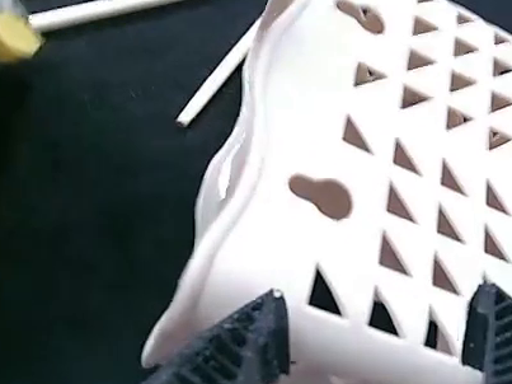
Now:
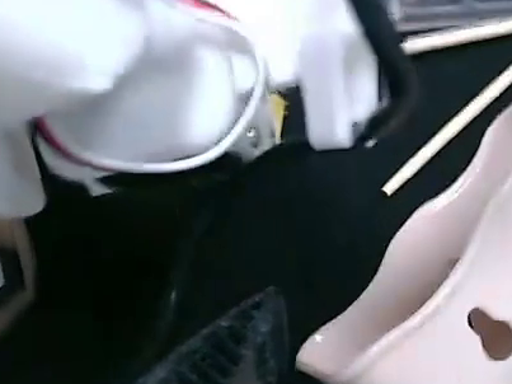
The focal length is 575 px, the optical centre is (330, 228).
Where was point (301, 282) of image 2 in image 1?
[111, 234]
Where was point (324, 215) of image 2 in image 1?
[119, 161]
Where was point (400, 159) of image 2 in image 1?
[189, 98]
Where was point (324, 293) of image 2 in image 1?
[141, 240]
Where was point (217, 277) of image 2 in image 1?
[1, 246]
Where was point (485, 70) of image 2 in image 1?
[251, 13]
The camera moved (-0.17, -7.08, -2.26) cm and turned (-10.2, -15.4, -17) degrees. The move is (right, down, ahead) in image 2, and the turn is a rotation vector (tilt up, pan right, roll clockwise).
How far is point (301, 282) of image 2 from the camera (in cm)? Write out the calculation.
Match in image 1: (111, 234)
Lens distortion: small
With the camera's turn undone = (111, 234) rotated by (10.2, 15.4, 17) degrees = (293, 94)
Shift in y = 94 - 282 = -188 px
Pixels from centre = 94 - 228 = -134 px
Depth = (focal length × move down - pixels from centre × move ahead) / shift = (575 × (-7.08) - (-134) × (-2.26)) / (-188) = (-4071 - 302.84) / (-188) = -4373.84 / (-188) = 23.3 cm
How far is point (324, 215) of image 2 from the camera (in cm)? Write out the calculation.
Match in image 1: (119, 161)
Lens distortion: small
With the camera's turn undone = (119, 161) rotated by (10.2, 15.4, 17) degrees = (318, 25)
Shift in y = 25 - 215 = -190 px
Pixels from centre = 25 - 228 = -203 px
Depth = (focal length × move down - pixels from centre × move ahead) / shift = (575 × (-7.08) - (-203) × (-2.26)) / (-190) = (-4071 - 458.78) / (-190) = -4529.78 / (-190) = 23.8 cm
